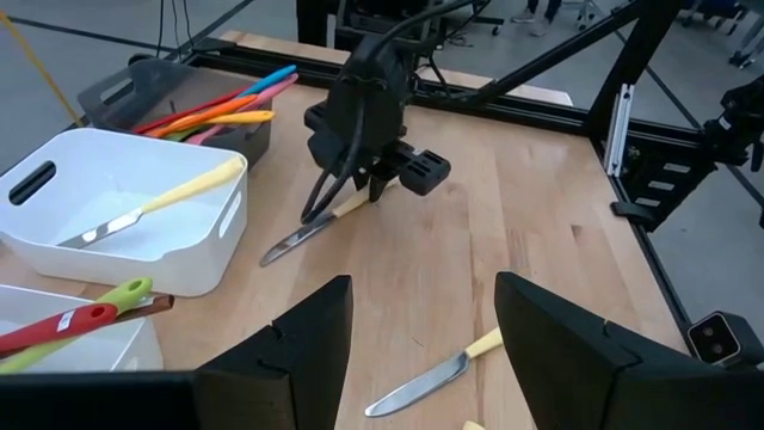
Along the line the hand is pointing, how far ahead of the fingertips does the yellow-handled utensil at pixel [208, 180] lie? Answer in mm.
Around 277 millimeters
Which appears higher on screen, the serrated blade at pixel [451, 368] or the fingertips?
The fingertips
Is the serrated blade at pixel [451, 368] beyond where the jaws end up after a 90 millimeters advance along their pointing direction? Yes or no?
Yes
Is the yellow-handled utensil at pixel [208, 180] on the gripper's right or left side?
Left
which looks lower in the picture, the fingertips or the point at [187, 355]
The point at [187, 355]
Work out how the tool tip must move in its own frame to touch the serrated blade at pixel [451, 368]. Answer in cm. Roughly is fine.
Right 5 centimeters, down 19 centimeters, forward 18 centimeters
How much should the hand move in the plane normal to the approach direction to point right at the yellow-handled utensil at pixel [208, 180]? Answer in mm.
Left 187 millimeters, down 40 millimeters
